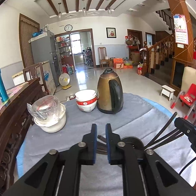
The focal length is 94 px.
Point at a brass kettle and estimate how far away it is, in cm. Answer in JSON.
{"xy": [110, 95], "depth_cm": 46.4}
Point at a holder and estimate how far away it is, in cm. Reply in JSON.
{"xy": [131, 140], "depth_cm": 26.0}
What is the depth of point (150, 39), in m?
4.058
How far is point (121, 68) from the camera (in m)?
3.994
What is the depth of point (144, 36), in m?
3.873
